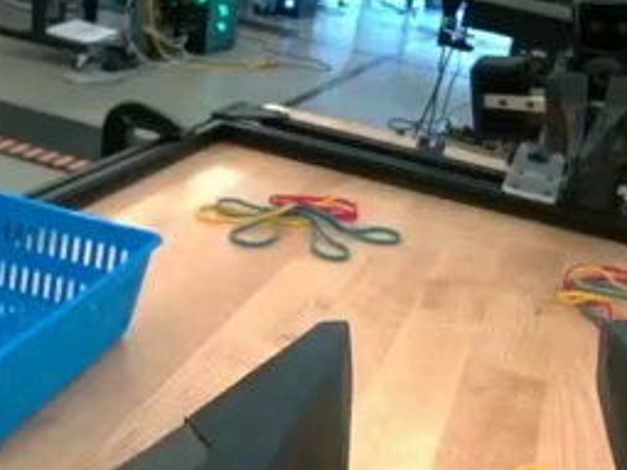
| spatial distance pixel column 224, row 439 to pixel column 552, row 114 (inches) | 20 |
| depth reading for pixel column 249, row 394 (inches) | 3 |
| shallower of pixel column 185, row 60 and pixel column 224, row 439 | pixel column 224, row 439 |
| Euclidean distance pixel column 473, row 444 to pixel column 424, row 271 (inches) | 8 |
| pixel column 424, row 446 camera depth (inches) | 15 |
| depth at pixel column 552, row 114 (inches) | 21 |
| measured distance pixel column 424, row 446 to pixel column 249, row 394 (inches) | 13 |
